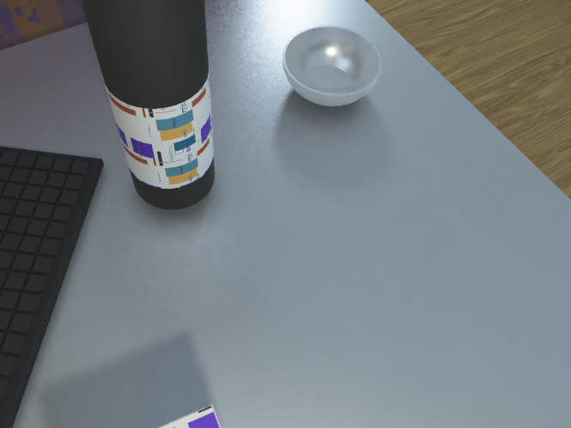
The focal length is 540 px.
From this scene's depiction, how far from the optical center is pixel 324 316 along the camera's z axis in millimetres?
514

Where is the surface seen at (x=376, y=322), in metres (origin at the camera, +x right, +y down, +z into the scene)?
(0.086, 0.103, 0.515)

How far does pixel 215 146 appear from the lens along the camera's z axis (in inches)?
23.98

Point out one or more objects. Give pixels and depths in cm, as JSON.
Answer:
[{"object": "bowl", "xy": [331, 64], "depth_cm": 68.2}]

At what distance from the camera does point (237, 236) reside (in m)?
0.552

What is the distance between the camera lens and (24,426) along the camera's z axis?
444mm

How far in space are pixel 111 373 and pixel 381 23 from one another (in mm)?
558

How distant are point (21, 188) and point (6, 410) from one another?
0.218 m

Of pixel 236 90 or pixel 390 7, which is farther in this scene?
pixel 390 7

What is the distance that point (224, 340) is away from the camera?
0.495 m

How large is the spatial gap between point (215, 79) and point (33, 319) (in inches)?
13.71

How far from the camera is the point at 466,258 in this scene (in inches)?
22.00

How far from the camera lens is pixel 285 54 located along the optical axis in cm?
63.6

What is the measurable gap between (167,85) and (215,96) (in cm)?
24.0

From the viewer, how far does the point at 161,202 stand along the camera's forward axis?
551 mm

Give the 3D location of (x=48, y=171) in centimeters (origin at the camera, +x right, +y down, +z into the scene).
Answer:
(-24.8, -4.5, 55.8)
